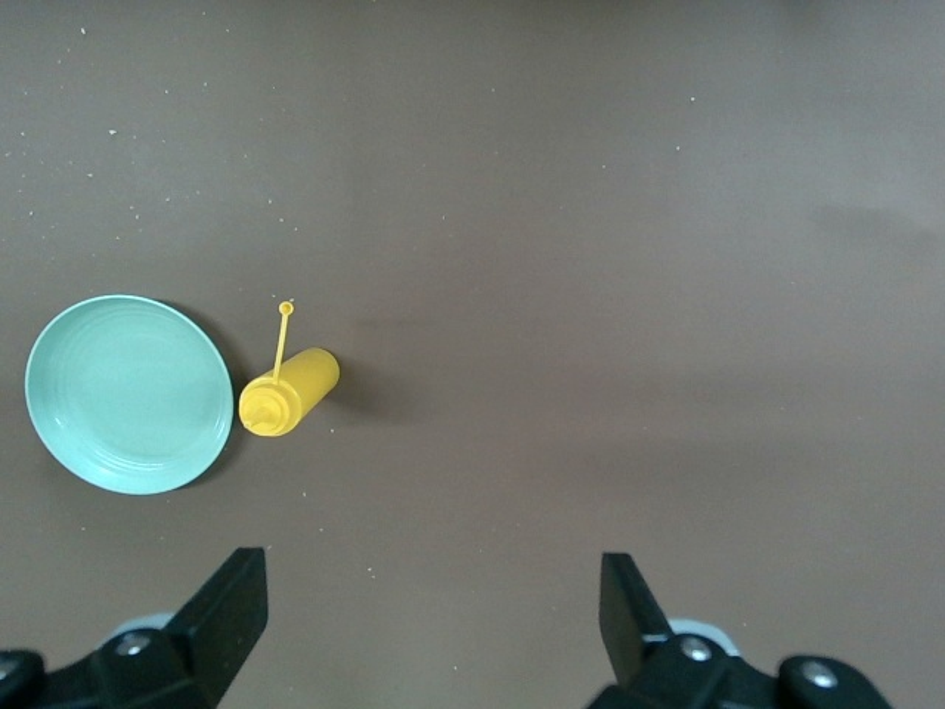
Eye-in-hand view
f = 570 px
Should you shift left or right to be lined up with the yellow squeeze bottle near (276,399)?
Left
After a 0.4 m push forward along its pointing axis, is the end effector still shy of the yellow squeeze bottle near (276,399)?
No
